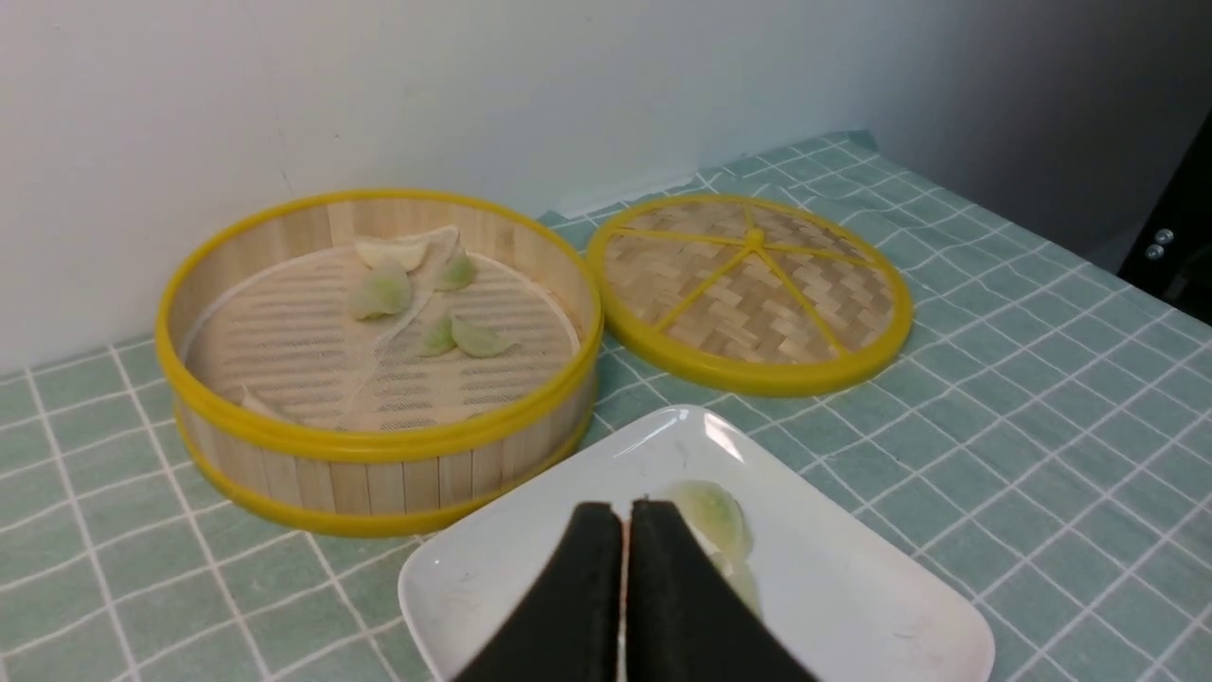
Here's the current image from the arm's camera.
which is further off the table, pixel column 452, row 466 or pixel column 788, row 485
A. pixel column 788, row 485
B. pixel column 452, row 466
B. pixel column 452, row 466
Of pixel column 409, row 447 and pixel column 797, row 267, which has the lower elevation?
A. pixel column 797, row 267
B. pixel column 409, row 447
A. pixel column 797, row 267
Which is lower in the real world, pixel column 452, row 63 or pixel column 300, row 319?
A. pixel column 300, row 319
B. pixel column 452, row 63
A. pixel column 300, row 319
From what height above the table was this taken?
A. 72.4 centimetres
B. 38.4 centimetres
B. 38.4 centimetres
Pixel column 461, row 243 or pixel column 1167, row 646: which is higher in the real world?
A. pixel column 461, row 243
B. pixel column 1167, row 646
A. pixel column 461, row 243
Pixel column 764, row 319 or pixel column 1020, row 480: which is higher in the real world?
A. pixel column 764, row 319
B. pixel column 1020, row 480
A. pixel column 764, row 319
